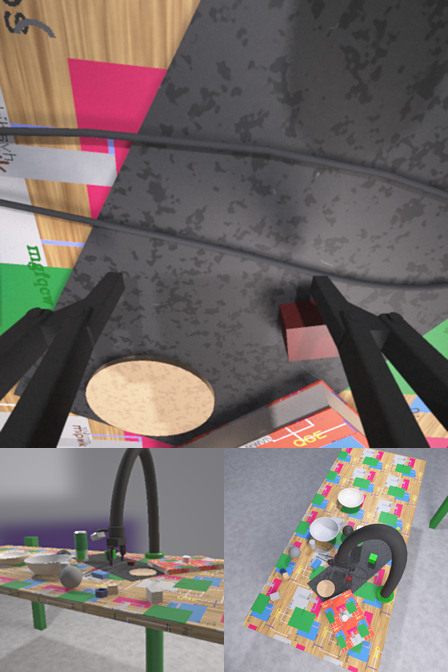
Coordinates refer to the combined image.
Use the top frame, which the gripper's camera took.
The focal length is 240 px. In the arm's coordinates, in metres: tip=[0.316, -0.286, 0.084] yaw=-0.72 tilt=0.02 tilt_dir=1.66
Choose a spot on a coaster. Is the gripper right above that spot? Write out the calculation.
Coaster: at (150, 395)
Spot straight below the gripper: (219, 261)
Gap right in the image: about -0.047 m
Gap up in the image: about -0.115 m
Image right, in the arm's axes = (cos(yaw), sin(yaw)) = (cos(-0.72), sin(-0.72)) = (0.752, -0.659)
Image up, in the arm's axes = (-sin(yaw), cos(yaw)) = (0.659, 0.752)
Move = gap right * image right + gap up * image up = -0.047 * (0.752, -0.659) + (-0.115) * (0.659, 0.752) = (-0.111, -0.056) m
New position = tip + move = (0.316, -0.286) + (-0.111, -0.056) = (0.205, -0.342) m
Length of the move = sqrt((-0.111)^2 + (-0.056)^2) = 0.124 m
Lined up (within 0.02 m)? 0.124 >= 0.02, so no
